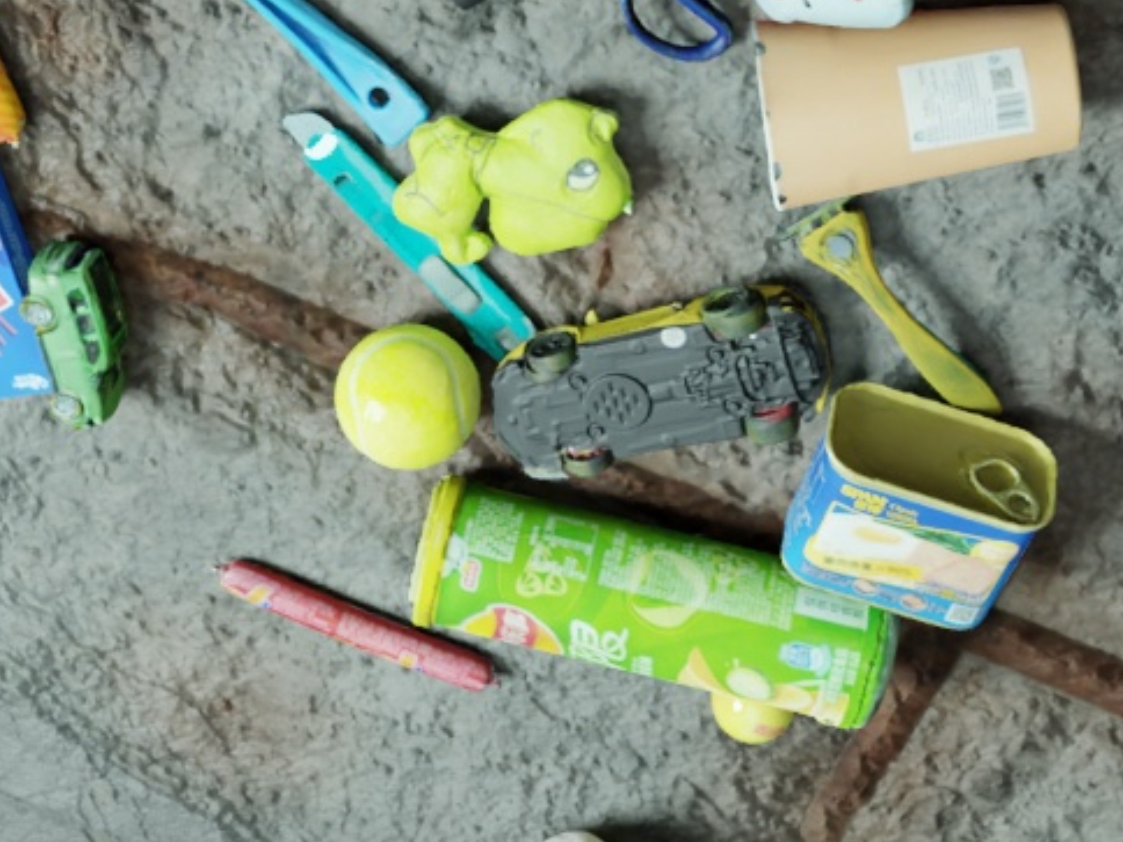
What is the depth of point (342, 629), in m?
1.042
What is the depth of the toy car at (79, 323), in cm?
98.4
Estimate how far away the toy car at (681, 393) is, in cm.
94.5
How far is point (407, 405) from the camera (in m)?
0.924
